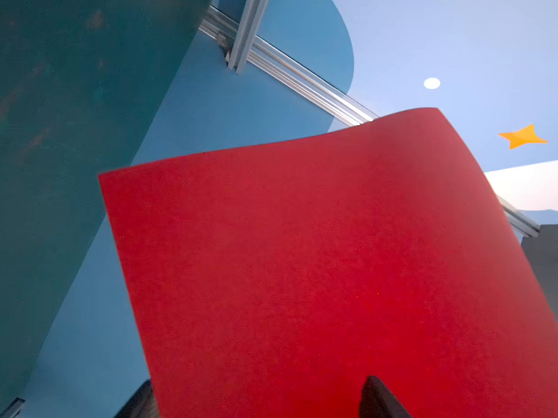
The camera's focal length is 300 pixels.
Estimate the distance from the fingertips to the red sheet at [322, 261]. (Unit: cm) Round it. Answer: Roughly 4 centimeters.
